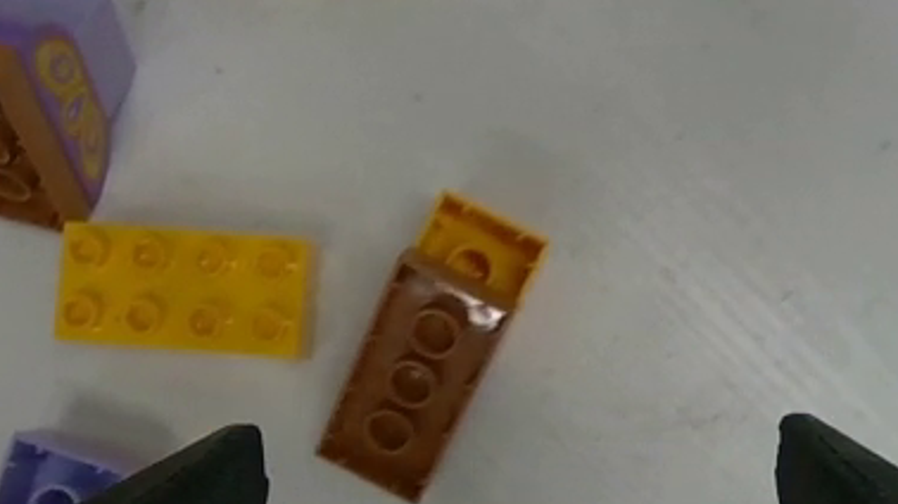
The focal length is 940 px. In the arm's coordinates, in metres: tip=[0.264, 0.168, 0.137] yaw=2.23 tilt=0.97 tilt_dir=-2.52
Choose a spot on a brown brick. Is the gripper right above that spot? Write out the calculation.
Brown brick: at (414, 367)
Spot straight below the gripper: (513, 427)
Gap right in the image ~ -0.026 m
Gap up in the image ~ 0.016 m
Image right, in the arm's axes = (cos(yaw), sin(yaw)) = (cos(2.23), sin(2.23)) = (-0.612, 0.790)
Image up, in the arm's axes = (-sin(yaw), cos(yaw)) = (-0.790, -0.612)
Move = gap right * image right + gap up * image up = -0.026 * (-0.612, 0.790) + 0.016 * (-0.790, -0.612) = (0.003, -0.030) m
New position = tip + move = (0.264, 0.168) + (0.003, -0.030) = (0.267, 0.138) m
Length of the move = sqrt(0.003**2 + (-0.030)**2) = 0.030 m
Lined up (within 0.02 m)? 0.030 >= 0.02, so no
